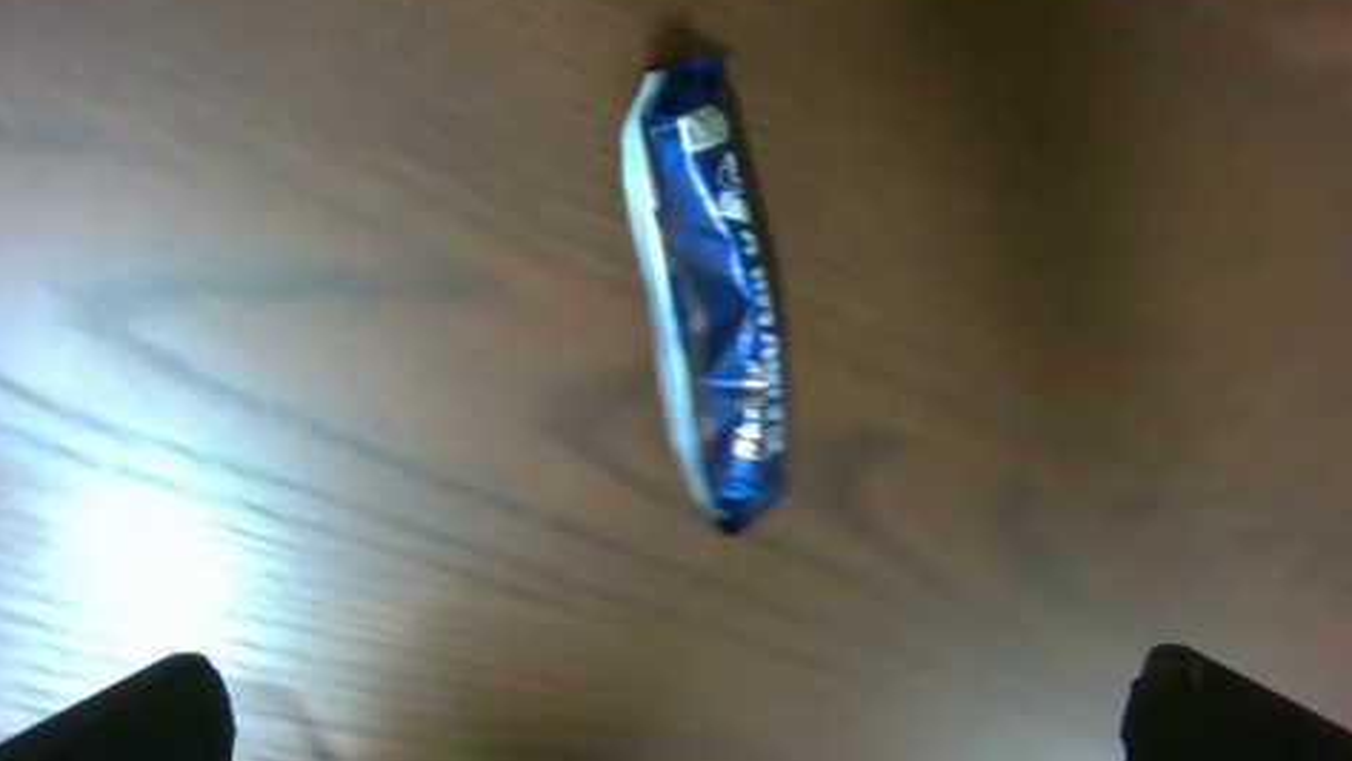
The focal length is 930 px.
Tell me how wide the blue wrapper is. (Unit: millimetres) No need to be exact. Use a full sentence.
For the blue wrapper, the width is 39mm.

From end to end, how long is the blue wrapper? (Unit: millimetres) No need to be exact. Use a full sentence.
The longest side of the blue wrapper is approximately 143mm.

